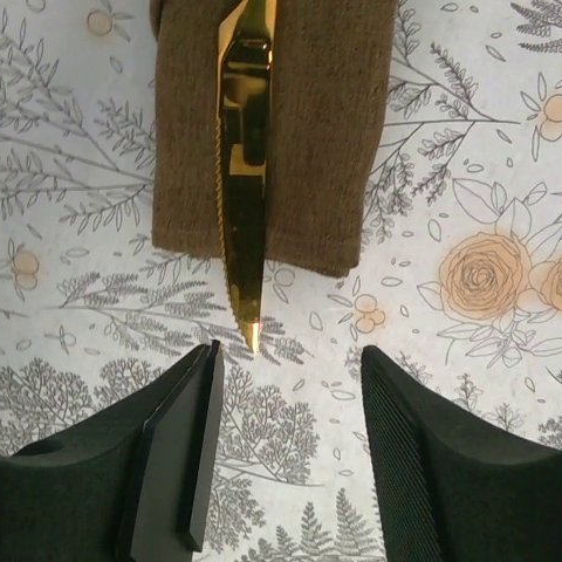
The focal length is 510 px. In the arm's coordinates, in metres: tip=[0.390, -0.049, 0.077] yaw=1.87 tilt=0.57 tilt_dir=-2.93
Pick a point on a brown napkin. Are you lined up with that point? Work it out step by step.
Brown napkin: pixel (333, 32)
Going straight down, the gripper lands at: (281, 283)
Gap right in the picture ~ 0.016 m
Gap up in the picture ~ 0.091 m
Picture right, in the arm's axes = (cos(yaw), sin(yaw)) = (cos(1.87), sin(1.87)) = (-0.295, 0.956)
Picture up, in the arm's axes = (-sin(yaw), cos(yaw)) = (-0.956, -0.295)
Move = gap right * picture right + gap up * picture up = 0.016 * (-0.295, 0.956) + 0.091 * (-0.956, -0.295) = (-0.092, -0.012) m
Target = tip + move = (0.390, -0.049) + (-0.092, -0.012) = (0.298, -0.061) m
Length of the move = sqrt((-0.092)**2 + (-0.012)**2) = 0.093 m
Lined up (within 0.02 m)? 0.093 >= 0.02, so no
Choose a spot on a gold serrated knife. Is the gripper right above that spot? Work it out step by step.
Gold serrated knife: pixel (244, 29)
Going straight down, the gripper lands at: (281, 283)
Gap right in the picture ~ -0.013 m
Gap up in the picture ~ 0.092 m
Picture right, in the arm's axes = (cos(yaw), sin(yaw)) = (cos(1.87), sin(1.87)) = (-0.295, 0.956)
Picture up, in the arm's axes = (-sin(yaw), cos(yaw)) = (-0.956, -0.295)
Move = gap right * picture right + gap up * picture up = -0.013 * (-0.295, 0.956) + 0.092 * (-0.956, -0.295) = (-0.084, -0.040) m
Target = tip + move = (0.390, -0.049) + (-0.084, -0.040) = (0.306, -0.089) m
Length of the move = sqrt((-0.084)**2 + (-0.040)**2) = 0.093 m
Lined up (within 0.02 m)? 0.093 >= 0.02, so no
